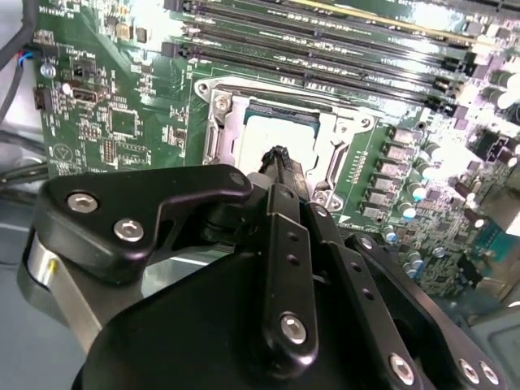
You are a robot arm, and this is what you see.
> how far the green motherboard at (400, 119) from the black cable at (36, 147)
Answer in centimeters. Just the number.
23.7
